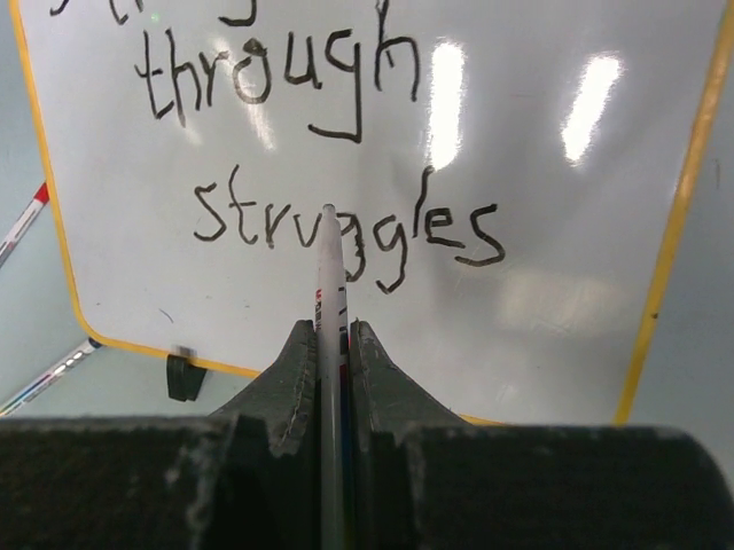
(1) I want to know how far the white marker located at x=329, y=287 is from the camera.
Solution: 14.5 cm
(2) Does point x=317, y=167 lie beyond 20 cm of the camera?
Solution: Yes
(3) Of the two, point x=453, y=464 and point x=303, y=101, which is closest to the camera?
Solution: Point x=453, y=464
(4) Point x=118, y=109 and point x=299, y=54: which is further from the camera?
Solution: Point x=118, y=109
(5) How far back from the lens is point x=487, y=180?
Solution: 22.6 cm
